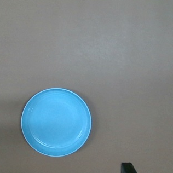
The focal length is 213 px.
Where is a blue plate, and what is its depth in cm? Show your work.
Location: (56, 122)
Opposite edges: (21, 122), (91, 122)
Apparent size = 91 - 21 = 70 px
Actual size: about 19.9 cm
Depth = focal length * actual size / apparent size = 213 * 19.9 / 70 = 60.6 cm
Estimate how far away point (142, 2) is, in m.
0.594
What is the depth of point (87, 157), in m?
0.632
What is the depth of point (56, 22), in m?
0.594
